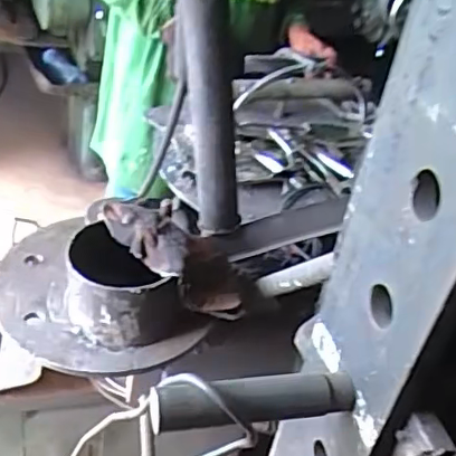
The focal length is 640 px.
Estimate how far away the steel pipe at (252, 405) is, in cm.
49.5
